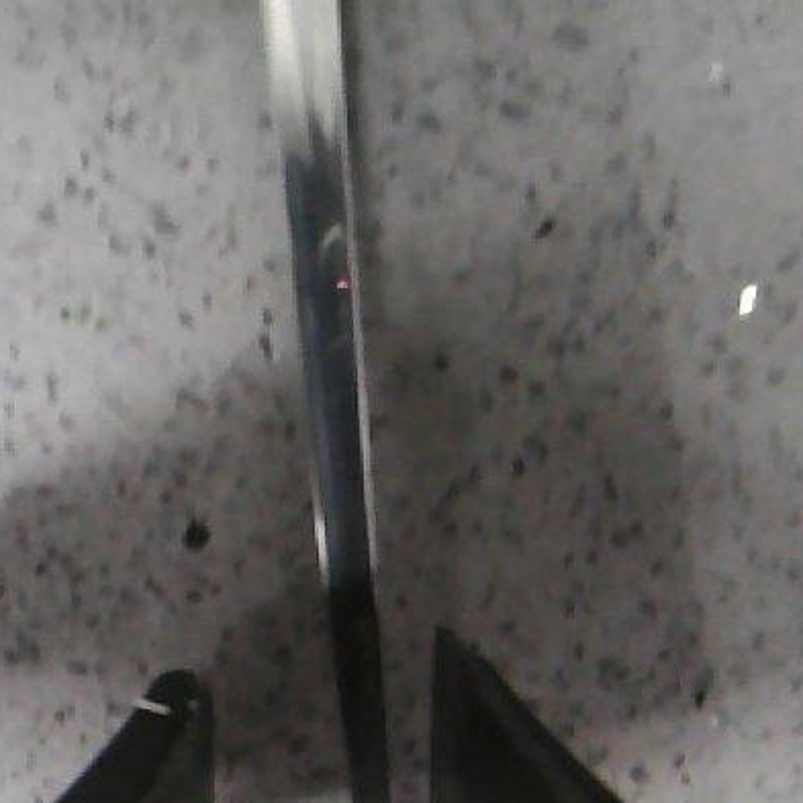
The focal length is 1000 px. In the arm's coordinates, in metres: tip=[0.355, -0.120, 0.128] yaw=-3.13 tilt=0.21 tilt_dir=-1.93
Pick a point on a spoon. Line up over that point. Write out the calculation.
Spoon: at (317, 264)
Going straight down, the gripper lands at: (325, 699)
Error right in the picture ≈ 0.001 m
Error up in the picture ≈ 0.054 m
Picture right, in the arm's axes = (cos(yaw), sin(yaw)) = (cos(-3.13), sin(-3.13)) = (-1.000, -0.012)
Picture up, in the arm's axes = (-sin(yaw), cos(yaw)) = (0.012, -1.000)
Move = error right × picture right + error up × picture up = 0.001 × (-1.000, -0.012) + 0.054 × (0.012, -1.000) = (0.000, -0.054) m
Goal = tip + move = (0.355, -0.120) + (0.000, -0.054) = (0.355, -0.174) m
Distance to move = √(0.000² + (-0.054)²) = 0.054 m
Lined up to begin with (within 0.02 m)? 0.054 ≥ 0.02, so no
